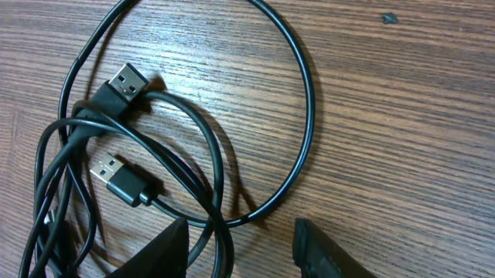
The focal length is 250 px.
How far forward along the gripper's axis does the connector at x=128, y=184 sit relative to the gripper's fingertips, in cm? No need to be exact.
About 2 cm.
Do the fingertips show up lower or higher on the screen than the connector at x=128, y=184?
Lower.
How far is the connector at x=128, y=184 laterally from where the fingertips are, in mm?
Left by 53 mm.
